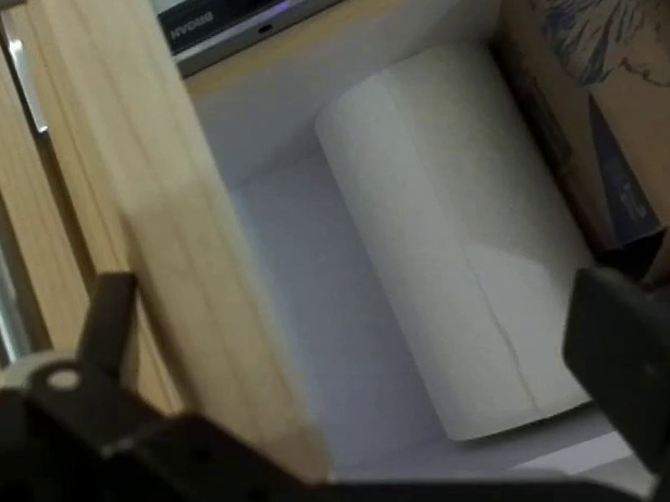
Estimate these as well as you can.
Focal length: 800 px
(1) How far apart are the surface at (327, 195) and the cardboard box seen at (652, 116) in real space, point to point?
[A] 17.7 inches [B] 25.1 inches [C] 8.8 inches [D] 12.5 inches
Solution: D
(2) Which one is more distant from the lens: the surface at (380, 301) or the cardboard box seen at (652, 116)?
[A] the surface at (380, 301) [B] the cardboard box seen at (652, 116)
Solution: A
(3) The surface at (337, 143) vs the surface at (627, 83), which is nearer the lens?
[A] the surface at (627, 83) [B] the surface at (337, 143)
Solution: A
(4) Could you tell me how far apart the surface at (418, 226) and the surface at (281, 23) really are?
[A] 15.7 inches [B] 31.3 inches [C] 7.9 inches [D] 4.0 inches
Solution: C
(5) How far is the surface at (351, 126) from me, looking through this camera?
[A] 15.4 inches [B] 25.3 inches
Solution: B
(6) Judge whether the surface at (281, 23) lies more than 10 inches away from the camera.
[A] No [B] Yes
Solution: B
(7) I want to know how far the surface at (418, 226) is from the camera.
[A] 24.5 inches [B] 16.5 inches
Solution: A
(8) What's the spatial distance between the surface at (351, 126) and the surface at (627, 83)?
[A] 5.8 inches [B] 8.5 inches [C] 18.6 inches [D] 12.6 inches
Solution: B
